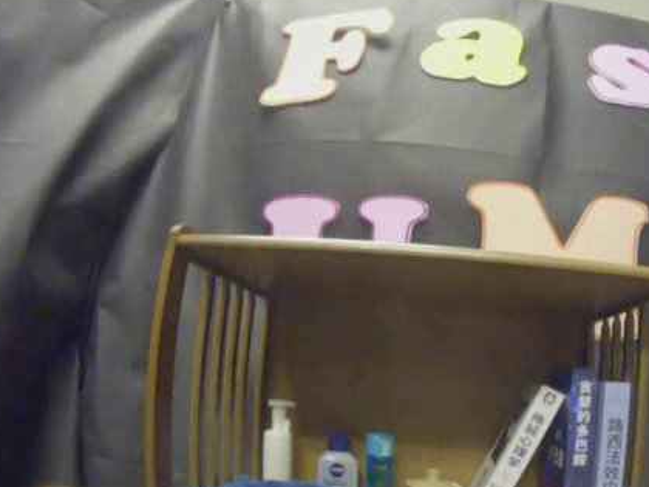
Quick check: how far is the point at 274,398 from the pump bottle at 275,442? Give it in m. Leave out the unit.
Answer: 0.120
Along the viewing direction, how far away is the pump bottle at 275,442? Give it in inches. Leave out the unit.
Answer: 27.7
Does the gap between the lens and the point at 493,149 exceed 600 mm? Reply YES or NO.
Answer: YES.
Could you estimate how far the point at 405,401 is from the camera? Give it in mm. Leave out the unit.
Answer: 768
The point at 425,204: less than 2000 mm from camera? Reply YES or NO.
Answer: YES.
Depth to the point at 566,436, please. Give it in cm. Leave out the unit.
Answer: 51.9
